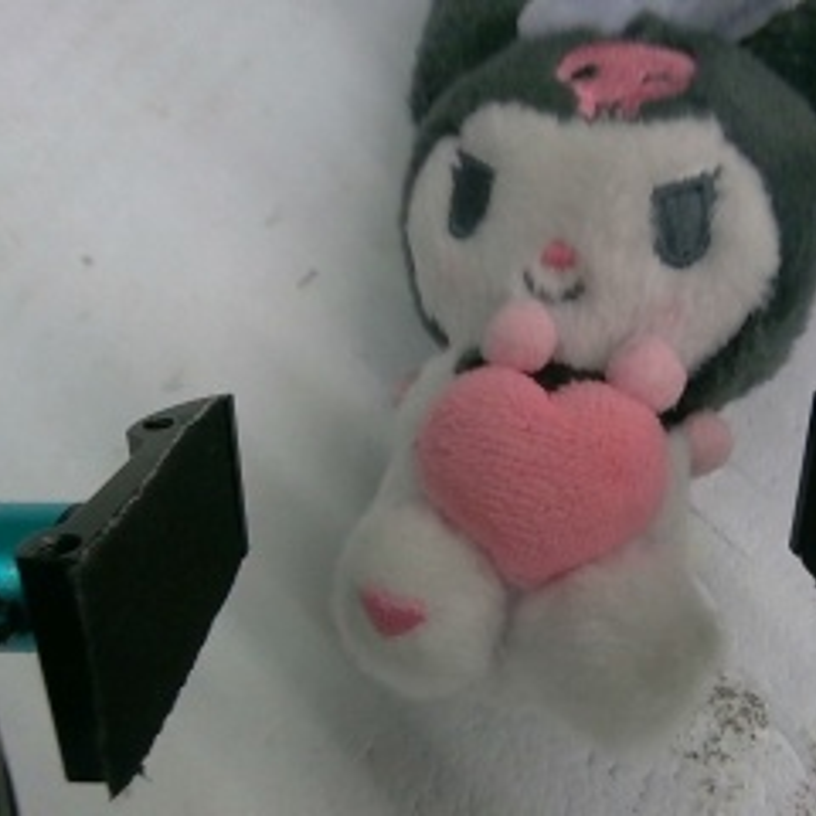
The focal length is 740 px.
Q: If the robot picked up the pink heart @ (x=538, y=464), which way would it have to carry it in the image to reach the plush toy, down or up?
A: up
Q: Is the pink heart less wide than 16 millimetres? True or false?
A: false
